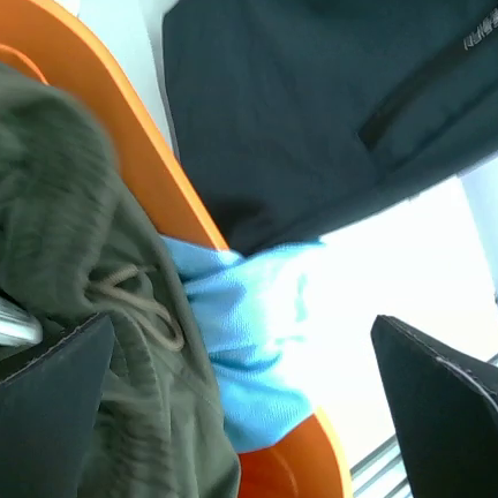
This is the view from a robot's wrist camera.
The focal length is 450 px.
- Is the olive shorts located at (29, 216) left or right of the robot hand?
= left
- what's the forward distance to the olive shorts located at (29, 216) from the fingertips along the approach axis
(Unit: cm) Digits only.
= 6.5
